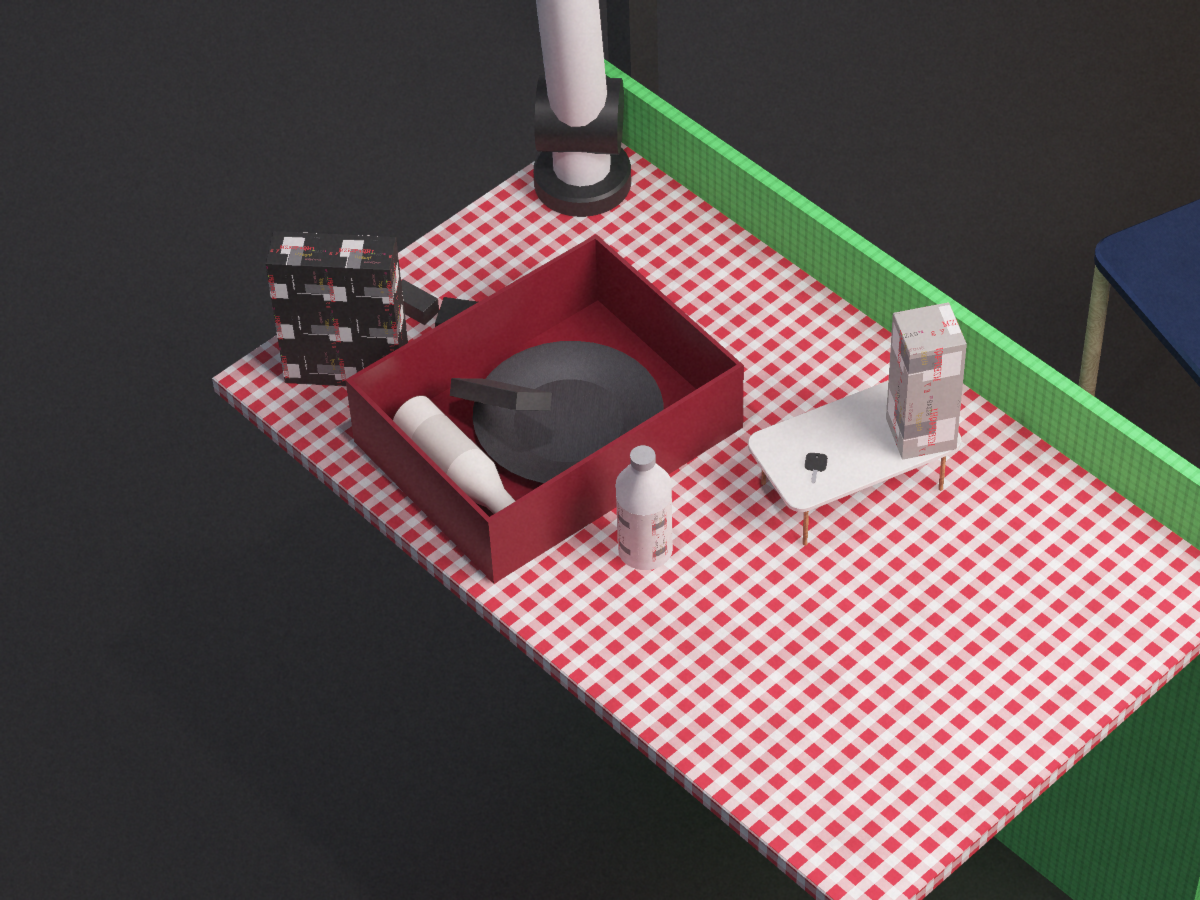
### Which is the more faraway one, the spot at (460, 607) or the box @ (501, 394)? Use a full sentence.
As for the spot at (460, 607) and the box @ (501, 394), the farther away is the spot at (460, 607).

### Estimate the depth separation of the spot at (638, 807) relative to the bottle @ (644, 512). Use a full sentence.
The depth of the spot at (638, 807) exceeds that of the bottle @ (644, 512) by 0.95 meters.

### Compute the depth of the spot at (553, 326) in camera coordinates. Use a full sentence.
The picture puts the spot at (553, 326) at a depth of 3.96 meters.

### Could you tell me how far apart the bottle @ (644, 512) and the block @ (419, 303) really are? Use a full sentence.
The real-world distance between the bottle @ (644, 512) and the block @ (419, 303) is approximately 0.53 meters.

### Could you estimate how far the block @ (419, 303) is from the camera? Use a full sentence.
In camera coordinates, the block @ (419, 303) has a depth of 3.97 meters.

